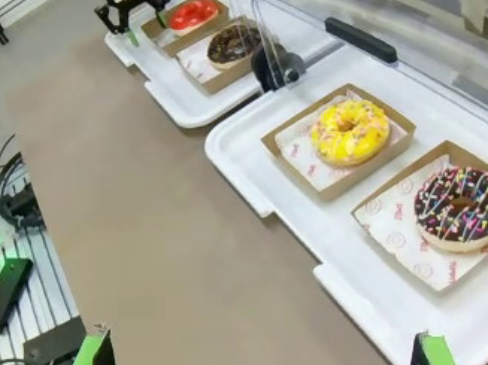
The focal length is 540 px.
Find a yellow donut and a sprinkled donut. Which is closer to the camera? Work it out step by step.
Yellow donut: pixel (351, 131), depth ≈ 61.5 cm
Sprinkled donut: pixel (461, 203), depth ≈ 49.4 cm
Compare the depths: 49.4 < 61.5
Closer: sprinkled donut
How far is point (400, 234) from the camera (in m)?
0.522
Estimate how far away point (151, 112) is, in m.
0.848
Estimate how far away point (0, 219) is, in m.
1.024
